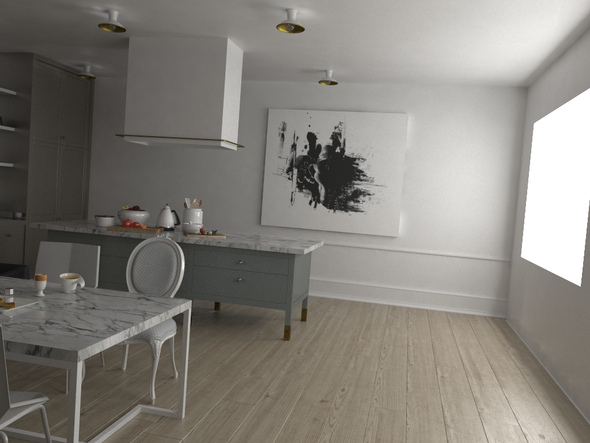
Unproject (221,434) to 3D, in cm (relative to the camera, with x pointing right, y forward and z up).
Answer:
(-34, 236, -98)

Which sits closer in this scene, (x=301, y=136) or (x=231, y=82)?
(x=231, y=82)

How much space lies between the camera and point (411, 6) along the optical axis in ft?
10.7

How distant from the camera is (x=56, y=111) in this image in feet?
18.7

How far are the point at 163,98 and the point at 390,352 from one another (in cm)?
280

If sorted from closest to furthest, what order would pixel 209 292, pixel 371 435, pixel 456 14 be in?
pixel 371 435 → pixel 456 14 → pixel 209 292

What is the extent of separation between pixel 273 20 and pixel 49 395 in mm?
2826

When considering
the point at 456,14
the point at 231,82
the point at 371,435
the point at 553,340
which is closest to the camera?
the point at 371,435

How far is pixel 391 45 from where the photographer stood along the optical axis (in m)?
4.11

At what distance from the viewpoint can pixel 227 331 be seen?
13.3ft

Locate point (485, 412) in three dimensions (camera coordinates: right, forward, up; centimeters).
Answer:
(106, 284, -106)

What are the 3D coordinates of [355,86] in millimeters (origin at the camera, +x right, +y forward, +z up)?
(664, 5584, 1470)

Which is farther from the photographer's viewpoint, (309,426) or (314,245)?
(314,245)

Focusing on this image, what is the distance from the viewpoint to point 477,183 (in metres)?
5.34

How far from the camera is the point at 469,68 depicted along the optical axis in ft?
15.2

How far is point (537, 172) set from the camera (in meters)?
4.79

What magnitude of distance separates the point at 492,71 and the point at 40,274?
411 centimetres

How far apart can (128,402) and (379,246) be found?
352cm

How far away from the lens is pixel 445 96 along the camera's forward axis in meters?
5.38

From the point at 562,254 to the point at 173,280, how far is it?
12.6 ft

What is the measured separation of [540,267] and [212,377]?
2.75m

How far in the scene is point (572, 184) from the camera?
4.82 meters

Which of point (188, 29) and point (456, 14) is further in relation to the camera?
point (188, 29)
